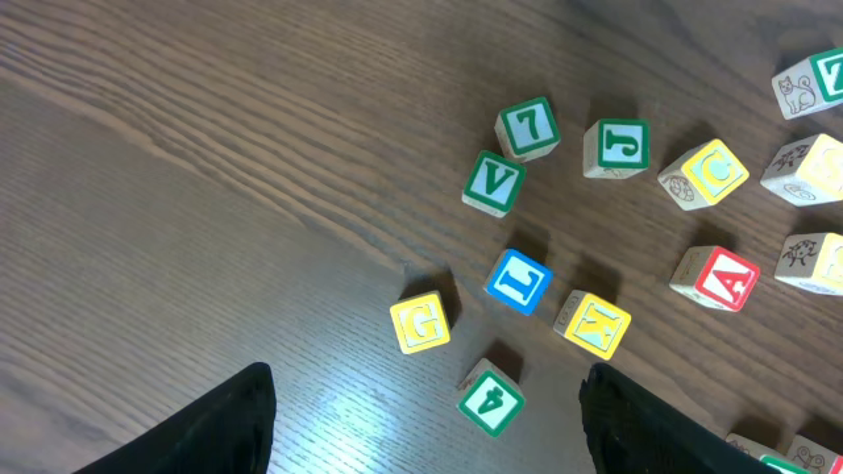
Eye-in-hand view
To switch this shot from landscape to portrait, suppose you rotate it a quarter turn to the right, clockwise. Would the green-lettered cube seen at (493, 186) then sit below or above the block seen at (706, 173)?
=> above
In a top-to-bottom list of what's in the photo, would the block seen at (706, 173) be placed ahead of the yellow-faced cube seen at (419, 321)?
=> yes
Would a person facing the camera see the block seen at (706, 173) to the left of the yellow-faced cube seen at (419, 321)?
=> yes
